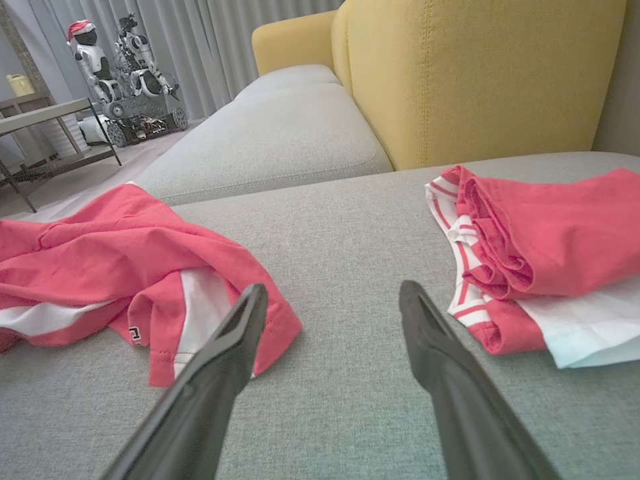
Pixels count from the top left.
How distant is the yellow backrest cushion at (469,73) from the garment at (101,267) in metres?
It's about 0.50 metres.
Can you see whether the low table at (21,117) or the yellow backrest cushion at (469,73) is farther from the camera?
Farther: the low table
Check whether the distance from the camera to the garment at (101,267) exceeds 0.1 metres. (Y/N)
Y
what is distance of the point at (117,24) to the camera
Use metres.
That's 3.22 metres.
